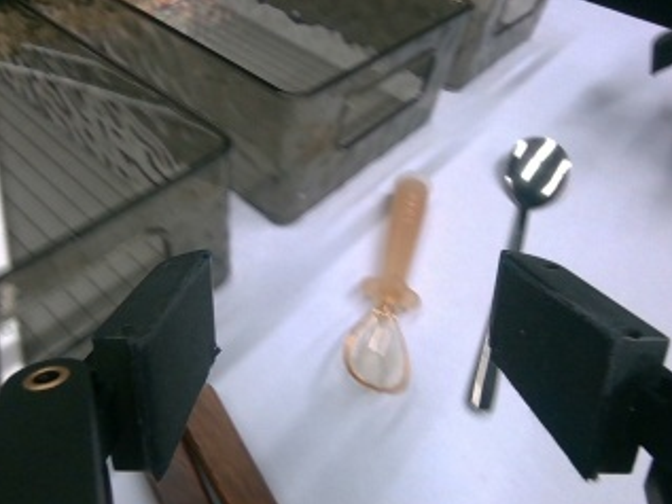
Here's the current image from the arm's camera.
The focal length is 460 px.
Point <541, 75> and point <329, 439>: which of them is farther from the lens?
point <541, 75>
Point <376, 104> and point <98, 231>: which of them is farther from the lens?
point <376, 104>
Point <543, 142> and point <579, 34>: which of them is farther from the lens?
point <579, 34>
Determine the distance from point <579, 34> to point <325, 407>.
17.3 inches
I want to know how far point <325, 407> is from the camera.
7.1 inches
